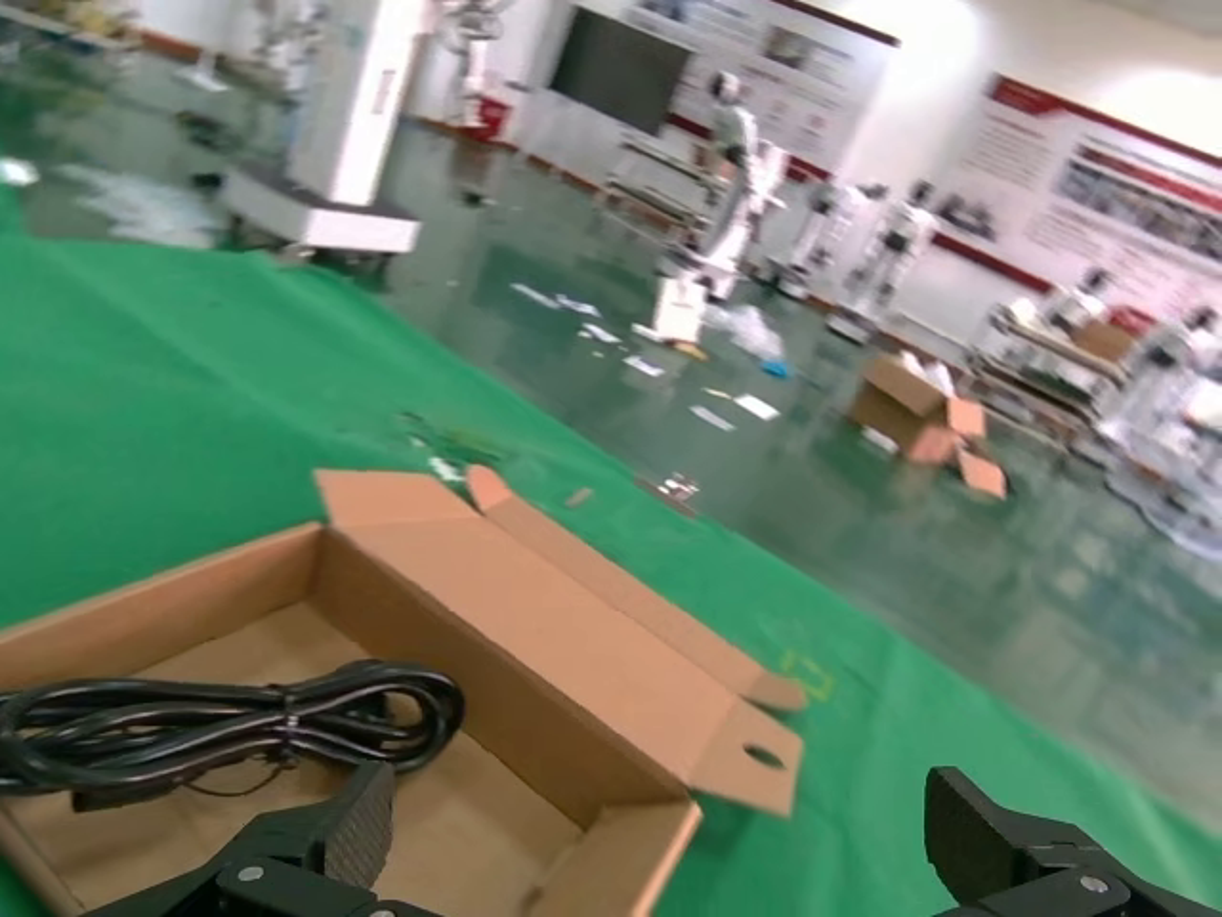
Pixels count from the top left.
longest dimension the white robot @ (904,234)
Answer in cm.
The real-world length of the white robot @ (904,234) comes to approximately 91.9 centimeters.
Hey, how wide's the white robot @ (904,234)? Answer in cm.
From the image, the width of the white robot @ (904,234) is estimated at 33.4 centimeters.
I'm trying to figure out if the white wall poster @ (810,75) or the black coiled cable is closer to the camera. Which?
Comparing how far the white wall poster @ (810,75) and the black coiled cable are from the camera, the nearer is the black coiled cable.
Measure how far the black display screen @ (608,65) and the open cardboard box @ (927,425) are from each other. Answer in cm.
The real-world distance between the black display screen @ (608,65) and the open cardboard box @ (927,425) is approximately 360.3 centimeters.
